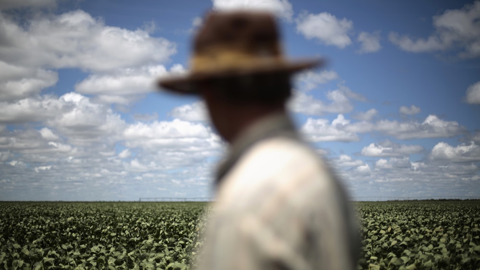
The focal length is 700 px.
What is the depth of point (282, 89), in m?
1.46
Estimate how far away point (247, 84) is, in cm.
142.3
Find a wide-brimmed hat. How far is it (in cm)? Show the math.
Position in the image: (234, 51)
Edges: (160, 80), (321, 60)
Size in the image = √((321 − 160)² + (80 − 60)²) = 162 px
Physical size ≈ 33.6 cm
Distance = focal length × physical size ÷ size in the image = 700 × 33.6 ÷ 162 = 145.2 cm
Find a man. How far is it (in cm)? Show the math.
Position in the image: (263, 157)
Edges: (221, 13), (296, 268)
Size in the image = √((296 − 221)² + (268 − 13)²) = 266 px
Physical size ≈ 52.4 cm
Distance = focal length × physical size ÷ size in the image = 700 × 52.4 ÷ 266 = 137.9 cm
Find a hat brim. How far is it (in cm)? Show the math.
Position in the image: (197, 78)
Edges: (158, 85), (323, 60)
Size in the image = √((323 − 158)² + (85 − 60)²) = 167 px
Physical size ≈ 35.0 cm
Distance = focal length × physical size ÷ size in the image = 700 × 35.0 ÷ 167 = 146.7 cm
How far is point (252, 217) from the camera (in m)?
1.32
